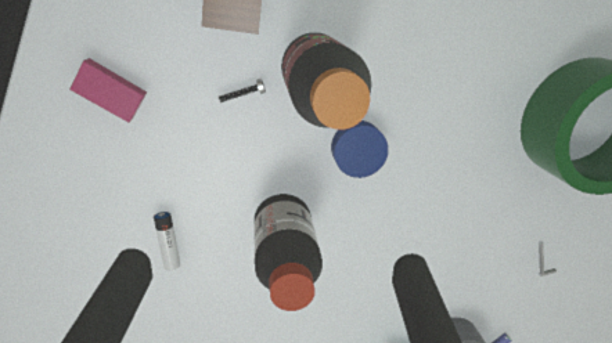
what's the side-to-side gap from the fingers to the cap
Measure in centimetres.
5.6 cm right
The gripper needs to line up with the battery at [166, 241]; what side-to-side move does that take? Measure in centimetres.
10.0 cm left
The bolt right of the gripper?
no
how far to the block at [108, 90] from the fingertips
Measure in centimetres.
22.1 cm
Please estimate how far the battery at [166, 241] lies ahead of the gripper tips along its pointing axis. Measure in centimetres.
18.0 cm
